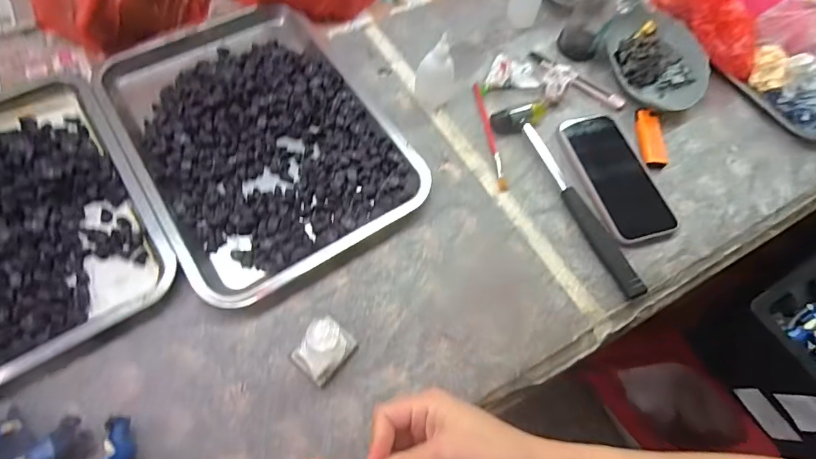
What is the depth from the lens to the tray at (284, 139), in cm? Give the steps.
Edges: (201, 25), (322, 267)
Physical size parallel to the image plane ≈ 30.5 cm
Size in the image = √((322 − 201)² + (267 − 25)²) = 271 px
Focal length ≈ 450 px
Depth = focal length × physical size ÷ size in the image = 450 × 30.5 ÷ 271 = 50.6 cm
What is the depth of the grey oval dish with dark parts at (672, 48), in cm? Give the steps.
Edges: (621, 12), (691, 109)
Physical size parallel to the image plane ≈ 15.6 cm
Size in the image = √((691 − 621)² + (109 − 12)²) = 120 px
Depth = focal length × physical size ÷ size in the image = 450 × 15.6 ÷ 120 = 58.5 cm
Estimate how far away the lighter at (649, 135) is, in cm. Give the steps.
Edges: (643, 109), (657, 169)
Physical size parallel to the image plane ≈ 7.4 cm
Size in the image = √((657 − 643)² + (169 − 109)²) = 62 px
Depth = focal length × physical size ÷ size in the image = 450 × 7.4 ÷ 62 = 53.7 cm
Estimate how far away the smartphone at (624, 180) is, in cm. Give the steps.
Edges: (577, 119), (652, 241)
Physical size parallel to the image plane ≈ 16.4 cm
Size in the image = √((652 − 577)² + (241 − 119)²) = 143 px
Depth = focal length × physical size ÷ size in the image = 450 × 16.4 ÷ 143 = 51.6 cm
